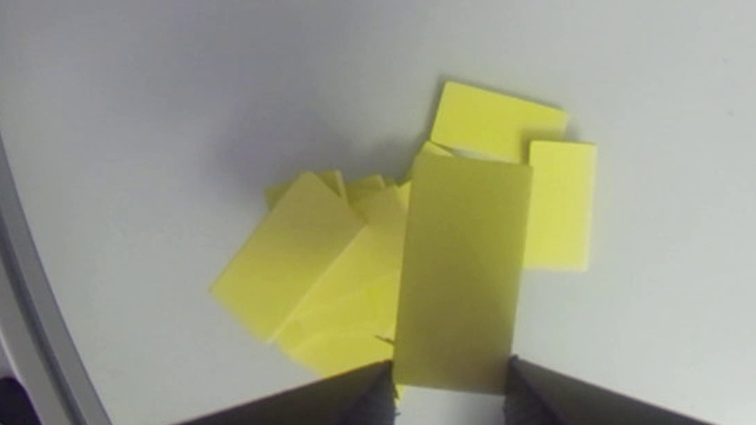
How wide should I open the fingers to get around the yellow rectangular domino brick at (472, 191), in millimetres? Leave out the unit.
23
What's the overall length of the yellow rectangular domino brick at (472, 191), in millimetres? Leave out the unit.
47
